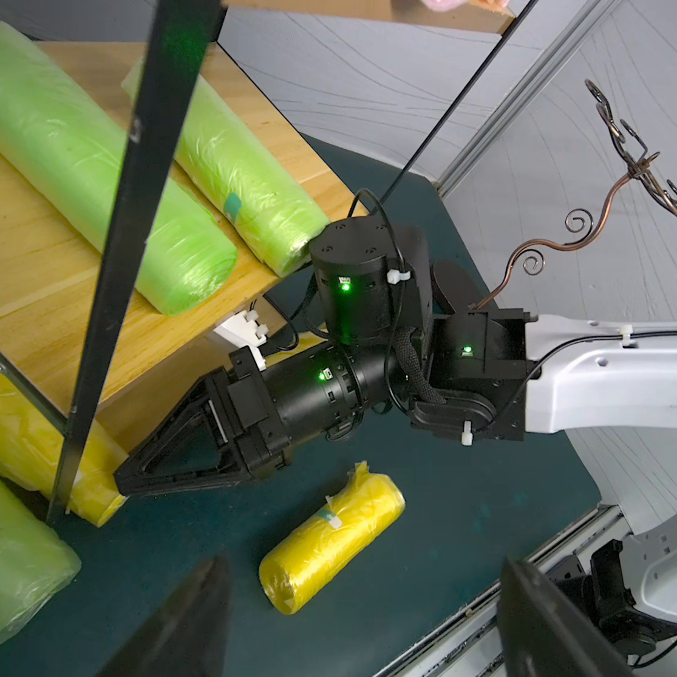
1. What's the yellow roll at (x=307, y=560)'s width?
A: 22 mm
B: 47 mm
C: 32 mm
B
